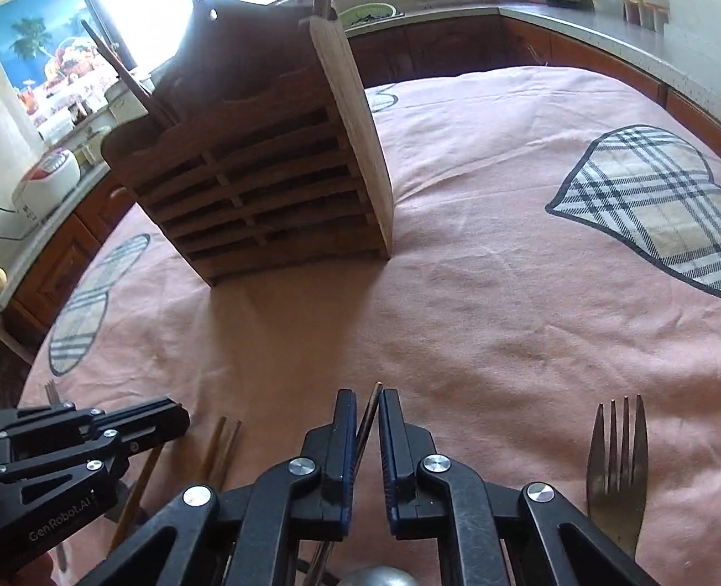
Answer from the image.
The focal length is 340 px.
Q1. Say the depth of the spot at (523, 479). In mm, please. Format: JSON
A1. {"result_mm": 102}

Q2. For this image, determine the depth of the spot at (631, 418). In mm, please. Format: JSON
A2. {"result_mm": 94}

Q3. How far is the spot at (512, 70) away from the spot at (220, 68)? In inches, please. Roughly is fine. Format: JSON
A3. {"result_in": 17}

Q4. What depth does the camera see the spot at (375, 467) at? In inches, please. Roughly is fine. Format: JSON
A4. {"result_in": 5}

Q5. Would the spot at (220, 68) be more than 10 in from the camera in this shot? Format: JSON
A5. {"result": false}

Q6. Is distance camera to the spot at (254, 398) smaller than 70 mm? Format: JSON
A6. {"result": false}

